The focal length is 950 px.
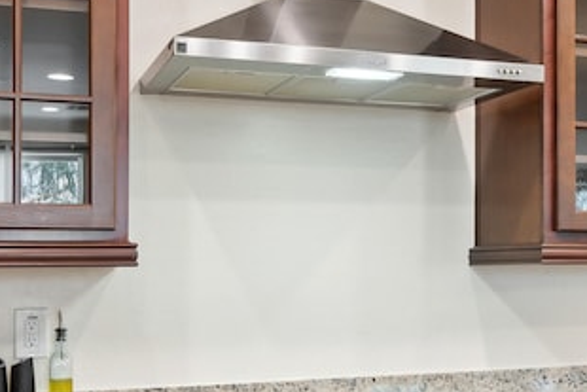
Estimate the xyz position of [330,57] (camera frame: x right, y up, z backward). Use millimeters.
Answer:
(82, 301, -2092)

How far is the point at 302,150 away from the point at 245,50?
0.59 meters

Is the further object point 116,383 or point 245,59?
point 116,383

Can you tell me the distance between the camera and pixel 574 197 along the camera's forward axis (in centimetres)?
243

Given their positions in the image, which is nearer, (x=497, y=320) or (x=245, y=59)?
(x=245, y=59)

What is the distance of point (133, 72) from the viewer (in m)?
2.50

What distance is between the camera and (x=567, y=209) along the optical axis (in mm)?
2417

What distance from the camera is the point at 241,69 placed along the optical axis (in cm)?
216

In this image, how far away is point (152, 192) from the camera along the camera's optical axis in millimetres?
2485

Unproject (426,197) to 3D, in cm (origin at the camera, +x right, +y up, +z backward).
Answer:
(38, -1, -270)

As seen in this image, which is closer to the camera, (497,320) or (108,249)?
(108,249)

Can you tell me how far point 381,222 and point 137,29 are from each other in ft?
2.73

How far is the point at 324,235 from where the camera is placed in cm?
261

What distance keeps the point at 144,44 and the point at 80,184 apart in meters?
0.54

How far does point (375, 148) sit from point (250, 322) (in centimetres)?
60

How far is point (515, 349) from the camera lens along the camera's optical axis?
2746 mm

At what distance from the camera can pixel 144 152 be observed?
2485 millimetres

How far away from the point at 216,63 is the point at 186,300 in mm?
693

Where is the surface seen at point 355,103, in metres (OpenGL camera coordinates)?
(0.17, 0.25, -2.63)

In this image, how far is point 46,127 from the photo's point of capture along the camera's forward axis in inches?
83.3

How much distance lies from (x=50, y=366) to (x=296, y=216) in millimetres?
744
